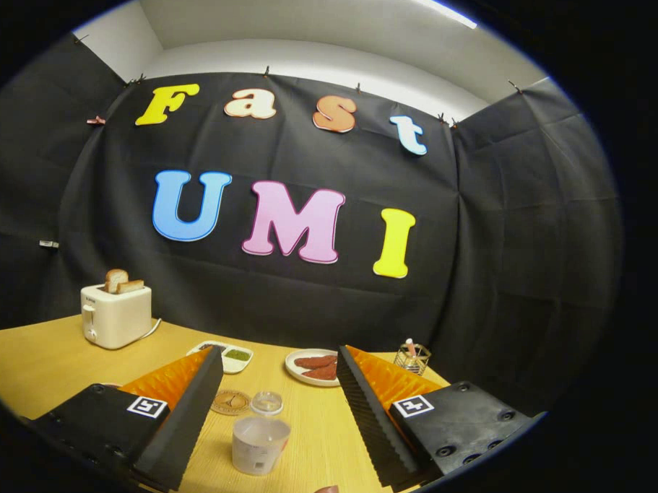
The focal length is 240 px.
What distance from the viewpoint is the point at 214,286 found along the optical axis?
2.442ft

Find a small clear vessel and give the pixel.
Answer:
[266,402]

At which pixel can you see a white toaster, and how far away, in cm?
(115, 316), 35.6 cm

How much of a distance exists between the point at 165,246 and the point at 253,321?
18.11 inches

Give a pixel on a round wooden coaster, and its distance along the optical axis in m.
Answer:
[229, 402], 0.298 m

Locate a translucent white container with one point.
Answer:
[259, 443]

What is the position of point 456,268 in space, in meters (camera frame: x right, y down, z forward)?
(0.556, 0.103, 0.911)

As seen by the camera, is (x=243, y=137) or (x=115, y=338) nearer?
(x=115, y=338)

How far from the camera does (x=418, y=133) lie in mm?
991

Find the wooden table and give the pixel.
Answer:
(33, 366)

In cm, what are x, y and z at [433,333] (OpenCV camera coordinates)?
(46.5, 41.7, 88.9)

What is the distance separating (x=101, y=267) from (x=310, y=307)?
905mm

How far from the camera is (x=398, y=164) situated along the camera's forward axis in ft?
3.06

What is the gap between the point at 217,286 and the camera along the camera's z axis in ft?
2.45

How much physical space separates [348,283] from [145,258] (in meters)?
0.77

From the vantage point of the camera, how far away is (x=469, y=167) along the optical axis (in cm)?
94.5

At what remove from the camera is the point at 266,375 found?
42.6 centimetres

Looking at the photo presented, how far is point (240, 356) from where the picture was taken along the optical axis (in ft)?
1.53

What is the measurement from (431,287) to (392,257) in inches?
9.22

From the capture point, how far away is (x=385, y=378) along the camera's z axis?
100mm

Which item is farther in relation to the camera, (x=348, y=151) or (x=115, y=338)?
(x=348, y=151)

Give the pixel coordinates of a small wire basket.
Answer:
[412,361]

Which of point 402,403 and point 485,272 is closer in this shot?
point 402,403
